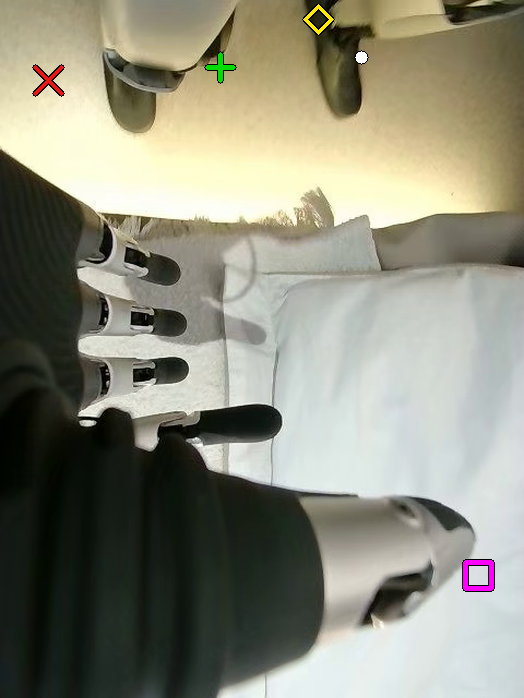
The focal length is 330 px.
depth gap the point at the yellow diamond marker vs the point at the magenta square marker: 197 millimeters
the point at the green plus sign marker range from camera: 435 millimeters
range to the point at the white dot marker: 481 millimeters
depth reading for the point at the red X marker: 396 millimeters
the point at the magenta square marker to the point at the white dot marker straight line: 632 millimeters
